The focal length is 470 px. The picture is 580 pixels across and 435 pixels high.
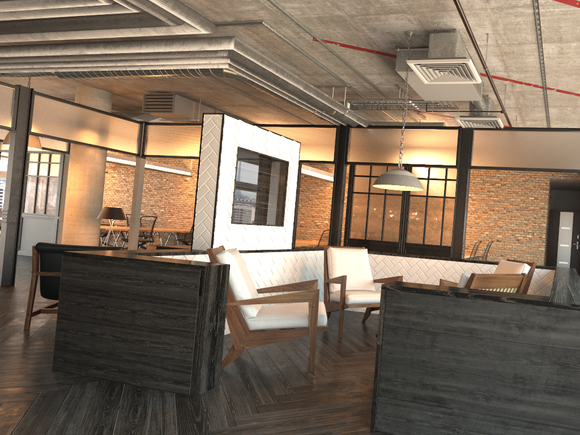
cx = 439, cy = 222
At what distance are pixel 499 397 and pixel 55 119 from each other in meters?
7.86

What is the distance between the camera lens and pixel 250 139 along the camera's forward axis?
4.79 m

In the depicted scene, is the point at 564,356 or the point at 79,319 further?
the point at 79,319

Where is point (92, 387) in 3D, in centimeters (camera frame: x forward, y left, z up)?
(301, 221, -105)

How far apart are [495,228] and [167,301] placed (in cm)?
904

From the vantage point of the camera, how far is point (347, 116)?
6.71 m

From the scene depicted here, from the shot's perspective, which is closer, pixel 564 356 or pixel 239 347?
pixel 564 356

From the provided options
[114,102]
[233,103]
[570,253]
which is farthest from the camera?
[570,253]

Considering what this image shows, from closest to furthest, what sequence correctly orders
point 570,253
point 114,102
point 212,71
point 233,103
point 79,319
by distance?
1. point 79,319
2. point 212,71
3. point 233,103
4. point 114,102
5. point 570,253

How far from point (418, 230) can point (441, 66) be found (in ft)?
13.3

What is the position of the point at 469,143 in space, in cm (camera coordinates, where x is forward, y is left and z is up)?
(690, -43, 115)

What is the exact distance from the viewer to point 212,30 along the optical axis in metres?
4.02

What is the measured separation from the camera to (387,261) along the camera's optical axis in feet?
20.8

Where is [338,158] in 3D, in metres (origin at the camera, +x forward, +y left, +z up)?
(7.41, 1.58, 1.01)

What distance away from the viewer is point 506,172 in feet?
37.8

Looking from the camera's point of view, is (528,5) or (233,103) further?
(233,103)

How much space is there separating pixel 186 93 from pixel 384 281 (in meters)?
4.92

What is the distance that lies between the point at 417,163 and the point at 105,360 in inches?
186

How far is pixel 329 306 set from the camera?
17.0 ft

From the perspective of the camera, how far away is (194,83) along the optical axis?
276 inches

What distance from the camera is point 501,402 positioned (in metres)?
2.49

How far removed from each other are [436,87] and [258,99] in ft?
11.7

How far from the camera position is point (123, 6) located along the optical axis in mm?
3724
